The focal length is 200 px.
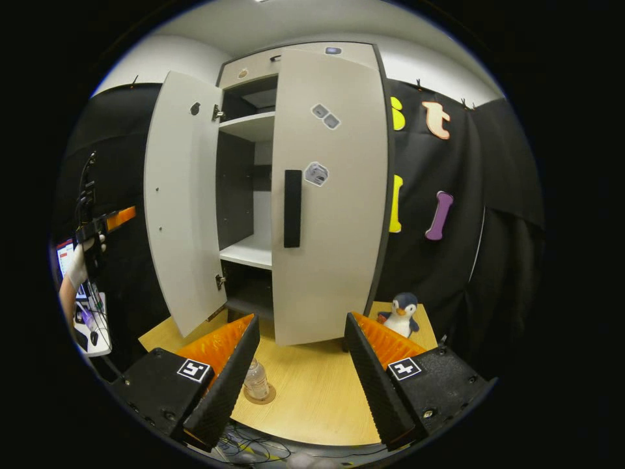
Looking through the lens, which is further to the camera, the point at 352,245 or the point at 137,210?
the point at 137,210

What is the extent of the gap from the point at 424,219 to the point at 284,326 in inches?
32.70

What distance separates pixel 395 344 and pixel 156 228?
0.489 metres

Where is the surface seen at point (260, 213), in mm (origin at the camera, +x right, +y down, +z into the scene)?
(-217, -104, 815)

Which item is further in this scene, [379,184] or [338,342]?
[338,342]

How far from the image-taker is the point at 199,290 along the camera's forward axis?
1.659 feet

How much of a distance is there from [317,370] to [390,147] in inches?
28.14

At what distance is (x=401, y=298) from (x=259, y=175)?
2.475 feet

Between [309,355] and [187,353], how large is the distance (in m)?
0.605

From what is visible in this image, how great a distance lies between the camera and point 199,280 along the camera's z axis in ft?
1.662

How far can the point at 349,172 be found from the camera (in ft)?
1.271

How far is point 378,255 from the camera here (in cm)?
44.5

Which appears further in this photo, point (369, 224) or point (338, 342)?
point (338, 342)

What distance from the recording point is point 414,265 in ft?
3.076

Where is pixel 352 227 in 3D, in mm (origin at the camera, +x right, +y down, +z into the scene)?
(87, -19, 423)

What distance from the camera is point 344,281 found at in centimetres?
46.3

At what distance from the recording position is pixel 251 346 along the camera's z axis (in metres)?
0.113

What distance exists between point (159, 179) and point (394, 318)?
82.6 centimetres

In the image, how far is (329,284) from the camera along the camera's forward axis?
18.29 inches

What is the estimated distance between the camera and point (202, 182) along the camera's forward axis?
0.479 m

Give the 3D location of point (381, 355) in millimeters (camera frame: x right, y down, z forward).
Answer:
(41, 75, 84)
